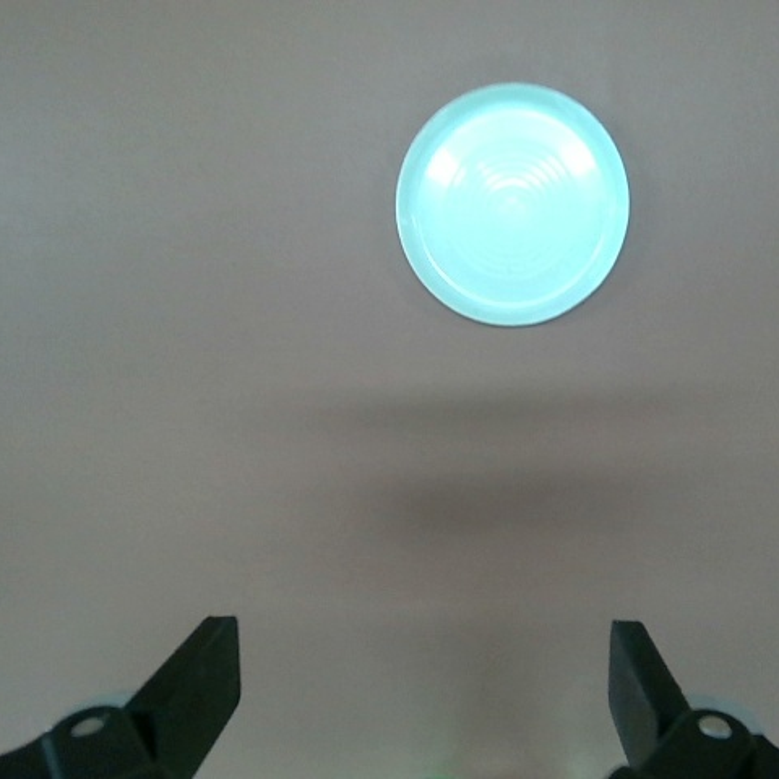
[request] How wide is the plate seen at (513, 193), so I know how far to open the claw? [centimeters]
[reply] About 18.6 centimeters across.
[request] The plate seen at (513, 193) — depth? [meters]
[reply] That's 0.504 meters.
